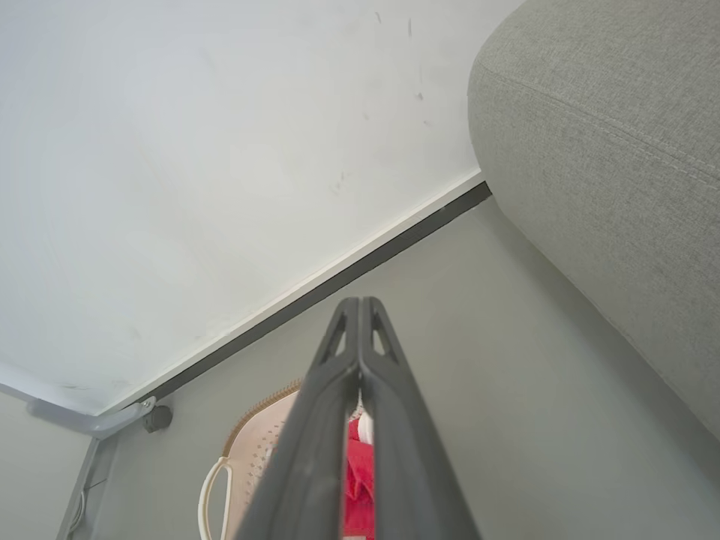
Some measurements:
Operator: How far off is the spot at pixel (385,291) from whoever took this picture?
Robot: 73.1 centimetres
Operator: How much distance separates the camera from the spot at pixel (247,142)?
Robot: 61.2 centimetres
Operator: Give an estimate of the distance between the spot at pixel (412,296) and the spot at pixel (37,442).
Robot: 89.9 centimetres
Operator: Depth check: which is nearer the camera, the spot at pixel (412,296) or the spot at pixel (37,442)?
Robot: the spot at pixel (412,296)
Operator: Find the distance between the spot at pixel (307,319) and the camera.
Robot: 81.2 centimetres
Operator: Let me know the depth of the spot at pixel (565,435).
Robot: 41.3 centimetres
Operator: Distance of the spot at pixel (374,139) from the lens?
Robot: 63.2 centimetres
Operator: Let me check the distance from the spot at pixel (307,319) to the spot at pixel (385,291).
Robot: 19.7 centimetres
